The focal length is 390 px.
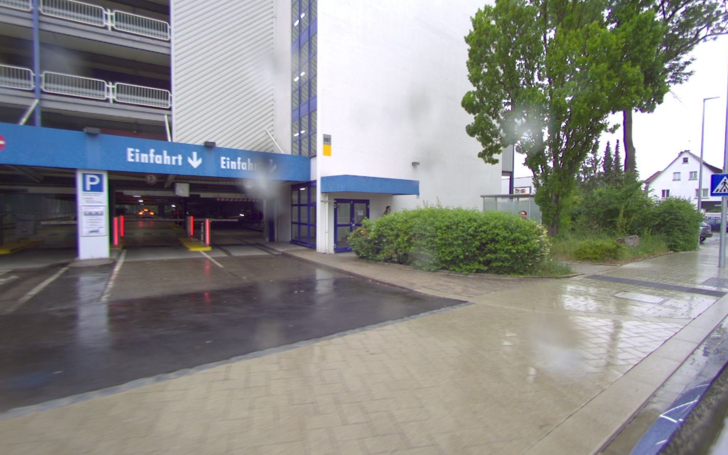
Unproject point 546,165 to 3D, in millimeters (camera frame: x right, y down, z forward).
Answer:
(7303, -2408, 15633)

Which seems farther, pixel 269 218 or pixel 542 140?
pixel 269 218

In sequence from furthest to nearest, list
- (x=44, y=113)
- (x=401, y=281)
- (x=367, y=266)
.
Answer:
(x=44, y=113) > (x=367, y=266) > (x=401, y=281)

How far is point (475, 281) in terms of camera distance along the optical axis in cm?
861

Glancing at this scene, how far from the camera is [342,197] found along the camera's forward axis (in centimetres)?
1587

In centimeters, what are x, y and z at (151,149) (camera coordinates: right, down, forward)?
(-664, -234, 1208)

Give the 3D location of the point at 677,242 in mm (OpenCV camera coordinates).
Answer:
(14806, 698, 18553)

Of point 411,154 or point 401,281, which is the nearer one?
point 401,281

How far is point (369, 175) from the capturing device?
16807 mm

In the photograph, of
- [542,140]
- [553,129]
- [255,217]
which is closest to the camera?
[553,129]

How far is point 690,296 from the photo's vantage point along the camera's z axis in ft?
25.6

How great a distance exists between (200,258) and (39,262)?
4.37 metres

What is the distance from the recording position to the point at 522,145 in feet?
53.1

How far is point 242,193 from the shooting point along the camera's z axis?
19911 millimetres

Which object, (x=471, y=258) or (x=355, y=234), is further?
(x=355, y=234)

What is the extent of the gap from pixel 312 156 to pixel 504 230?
9.09 m

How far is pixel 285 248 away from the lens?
16.0 metres

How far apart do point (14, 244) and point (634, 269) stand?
22.0 metres

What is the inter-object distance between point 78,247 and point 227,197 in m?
8.94

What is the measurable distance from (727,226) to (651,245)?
3850cm

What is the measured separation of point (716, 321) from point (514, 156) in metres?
18.2

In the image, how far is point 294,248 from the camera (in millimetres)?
15962

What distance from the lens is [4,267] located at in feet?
34.1
